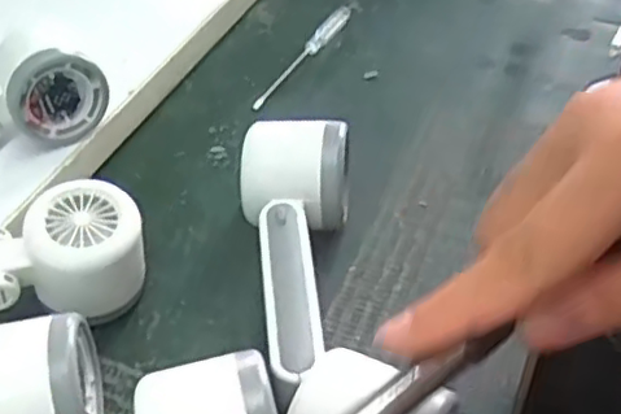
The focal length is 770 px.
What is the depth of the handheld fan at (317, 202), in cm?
38.3
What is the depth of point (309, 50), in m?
0.542
